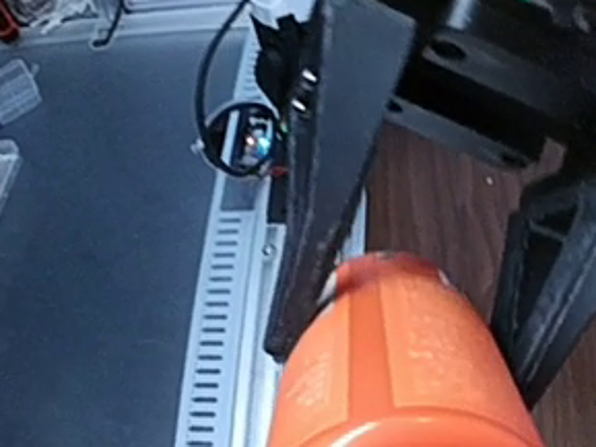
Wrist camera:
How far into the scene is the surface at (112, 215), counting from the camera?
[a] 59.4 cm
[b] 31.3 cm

a

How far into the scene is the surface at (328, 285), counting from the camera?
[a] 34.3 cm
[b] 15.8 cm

b

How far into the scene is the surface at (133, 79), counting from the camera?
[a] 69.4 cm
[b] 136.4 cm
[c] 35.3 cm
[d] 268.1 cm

a

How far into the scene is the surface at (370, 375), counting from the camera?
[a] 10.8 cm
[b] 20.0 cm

a

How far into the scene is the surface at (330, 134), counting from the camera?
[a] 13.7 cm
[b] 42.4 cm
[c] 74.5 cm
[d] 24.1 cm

a

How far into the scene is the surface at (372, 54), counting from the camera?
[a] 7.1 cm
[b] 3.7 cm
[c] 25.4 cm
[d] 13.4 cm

d

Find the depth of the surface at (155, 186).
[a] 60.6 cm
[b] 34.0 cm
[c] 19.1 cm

a

